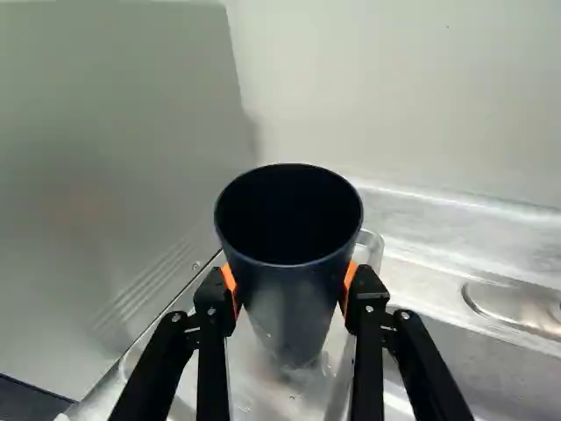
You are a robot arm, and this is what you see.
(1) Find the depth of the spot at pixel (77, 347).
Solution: Estimated at 0.18 m.
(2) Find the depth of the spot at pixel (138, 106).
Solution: Estimated at 0.18 m.
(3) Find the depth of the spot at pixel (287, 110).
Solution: Estimated at 0.35 m.
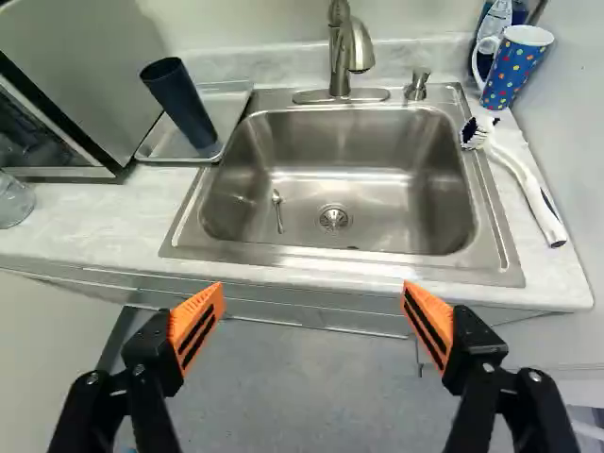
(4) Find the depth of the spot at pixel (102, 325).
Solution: Estimated at 1.14 m.
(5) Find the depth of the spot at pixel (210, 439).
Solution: Estimated at 0.96 m.
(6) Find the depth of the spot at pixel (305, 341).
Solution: Estimated at 1.11 m.
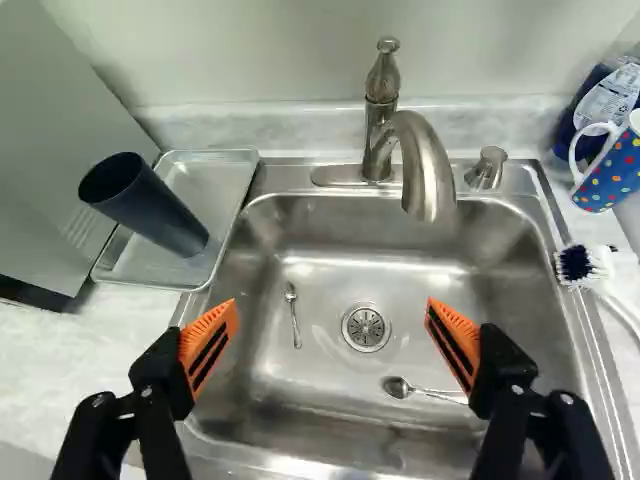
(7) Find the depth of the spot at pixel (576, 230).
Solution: Estimated at 0.38 m.
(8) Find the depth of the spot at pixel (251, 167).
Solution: Estimated at 0.52 m.
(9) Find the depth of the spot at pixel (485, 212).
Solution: Estimated at 0.45 m.
